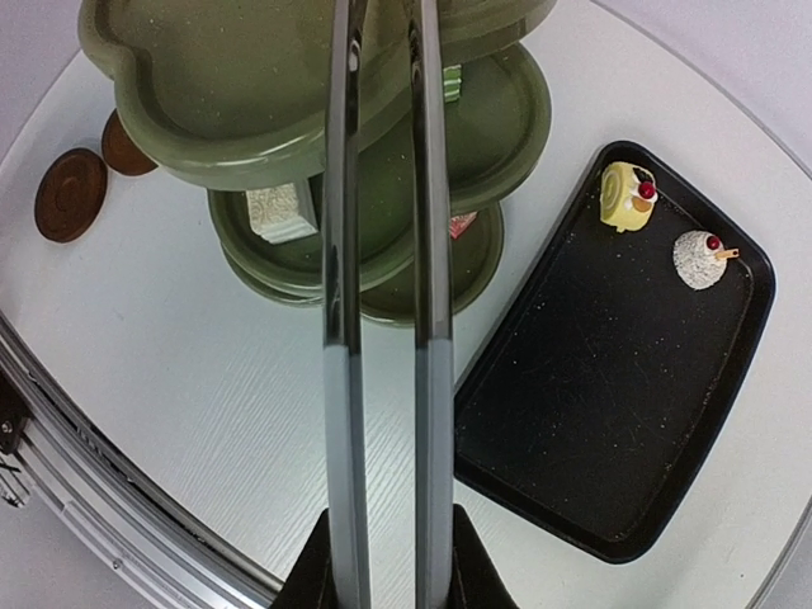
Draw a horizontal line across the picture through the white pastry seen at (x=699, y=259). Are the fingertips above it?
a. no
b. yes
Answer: a
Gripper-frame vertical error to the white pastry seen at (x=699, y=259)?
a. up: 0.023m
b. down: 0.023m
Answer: b
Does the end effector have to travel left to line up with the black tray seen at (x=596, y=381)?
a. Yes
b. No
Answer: b
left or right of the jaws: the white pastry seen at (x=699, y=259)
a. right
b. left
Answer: a
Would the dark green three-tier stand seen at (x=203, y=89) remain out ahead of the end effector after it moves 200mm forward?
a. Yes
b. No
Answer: b
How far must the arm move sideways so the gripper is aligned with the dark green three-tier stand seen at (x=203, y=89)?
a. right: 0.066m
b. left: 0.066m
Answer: b
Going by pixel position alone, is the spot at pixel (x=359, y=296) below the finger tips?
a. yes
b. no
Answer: b
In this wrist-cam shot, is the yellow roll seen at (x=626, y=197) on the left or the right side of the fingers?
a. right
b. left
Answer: a
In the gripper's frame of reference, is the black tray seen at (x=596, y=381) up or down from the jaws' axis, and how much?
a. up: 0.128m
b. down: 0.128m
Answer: b
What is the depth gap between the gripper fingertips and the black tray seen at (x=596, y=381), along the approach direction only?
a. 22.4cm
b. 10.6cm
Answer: a
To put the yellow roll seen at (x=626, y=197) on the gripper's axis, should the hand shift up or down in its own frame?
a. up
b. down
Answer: a
